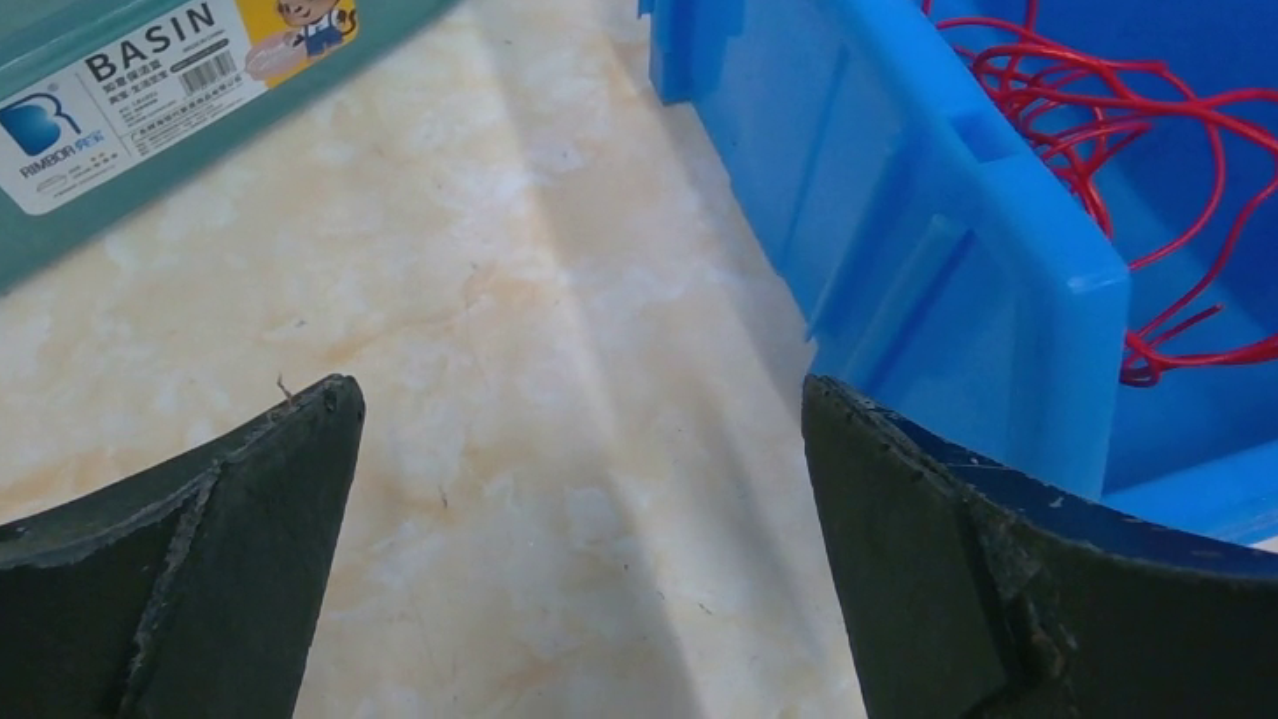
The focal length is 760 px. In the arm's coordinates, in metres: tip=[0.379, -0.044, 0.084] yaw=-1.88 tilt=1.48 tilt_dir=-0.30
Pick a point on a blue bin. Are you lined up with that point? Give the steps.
Blue bin: at (972, 297)
Spot straight below the gripper: (597, 514)
Error right in the picture ≈ 0.072 m
Error up in the picture ≈ 0.008 m
Picture right, in the arm's axes = (cos(yaw), sin(yaw)) = (cos(-1.88), sin(-1.88)) = (-0.304, -0.953)
Picture up, in the arm's axes = (-sin(yaw), cos(yaw)) = (0.953, -0.304)
Move = error right · picture right + error up · picture up = 0.072 · (-0.304, -0.953) + 0.008 · (0.953, -0.304) = (-0.014, -0.071) m
Target = tip + move = (0.379, -0.044) + (-0.014, -0.071) = (0.365, -0.115) m
Distance to move = √((-0.014)² + (-0.071)²) = 0.072 m
Lined up (within 0.02 m)? 0.072 ≥ 0.02, so no
